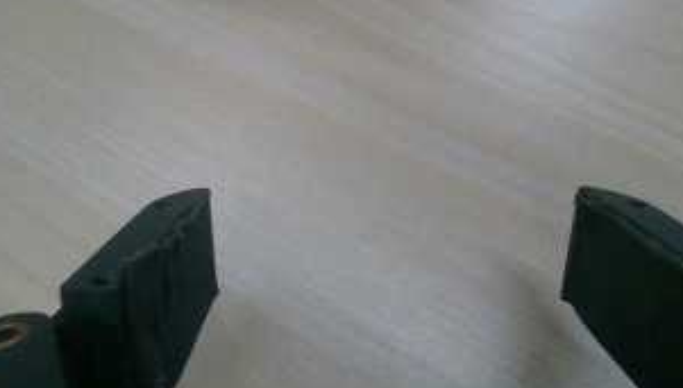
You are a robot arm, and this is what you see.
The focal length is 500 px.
| farther from lens, pixel (98, 171) or pixel (323, 368) | Pixel (98, 171). |
| distance to pixel (116, 73) minus distance to pixel (672, 325) | 0.08 m. |
| more distant: pixel (187, 7) or pixel (289, 139) | Pixel (187, 7). |
| pixel (230, 69) distance from lens | 0.15 m. |
| distance between pixel (672, 325) and pixel (323, 368) | 0.07 m. |
